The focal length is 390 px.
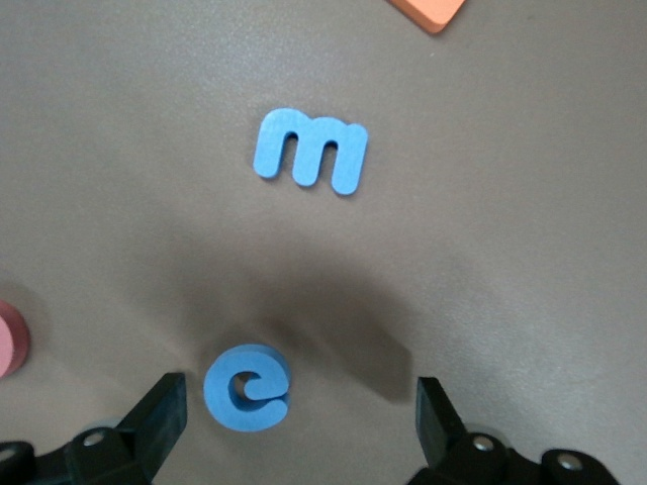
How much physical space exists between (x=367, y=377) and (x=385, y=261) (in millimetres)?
46

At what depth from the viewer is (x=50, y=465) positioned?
0.105m

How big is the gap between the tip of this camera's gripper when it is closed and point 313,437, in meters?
0.017

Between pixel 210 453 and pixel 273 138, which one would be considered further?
pixel 210 453

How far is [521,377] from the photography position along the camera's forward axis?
0.512 feet

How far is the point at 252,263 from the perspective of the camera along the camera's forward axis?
14.5 centimetres

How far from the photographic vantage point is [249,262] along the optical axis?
145 mm

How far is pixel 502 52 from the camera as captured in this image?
0.139m

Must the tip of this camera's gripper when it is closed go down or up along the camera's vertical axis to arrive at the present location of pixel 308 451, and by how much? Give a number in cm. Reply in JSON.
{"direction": "down", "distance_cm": 2.0}

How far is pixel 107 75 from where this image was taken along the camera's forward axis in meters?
0.135

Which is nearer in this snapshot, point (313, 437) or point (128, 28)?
point (128, 28)

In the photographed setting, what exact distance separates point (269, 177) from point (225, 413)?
88 millimetres

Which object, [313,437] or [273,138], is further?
[313,437]

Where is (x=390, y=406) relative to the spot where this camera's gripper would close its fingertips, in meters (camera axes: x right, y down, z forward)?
(0.036, 0.001, -0.009)

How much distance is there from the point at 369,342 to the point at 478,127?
3.53 inches

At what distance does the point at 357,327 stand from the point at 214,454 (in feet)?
0.251

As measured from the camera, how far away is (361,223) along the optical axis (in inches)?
5.72

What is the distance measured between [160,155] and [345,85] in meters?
0.070

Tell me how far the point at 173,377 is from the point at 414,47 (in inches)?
5.89

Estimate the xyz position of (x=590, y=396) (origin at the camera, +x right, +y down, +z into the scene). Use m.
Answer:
(0.108, 0.061, 0.158)

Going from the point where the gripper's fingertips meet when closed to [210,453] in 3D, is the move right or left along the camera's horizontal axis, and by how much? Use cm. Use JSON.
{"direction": "left", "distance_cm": 3.6}

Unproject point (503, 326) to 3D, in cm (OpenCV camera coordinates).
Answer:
(7.0, 3.1, 15.3)

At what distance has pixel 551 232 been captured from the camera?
0.488 feet

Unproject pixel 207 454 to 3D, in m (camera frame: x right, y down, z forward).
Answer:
(-0.047, 0.083, 0.155)

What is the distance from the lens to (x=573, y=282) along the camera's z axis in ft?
0.498
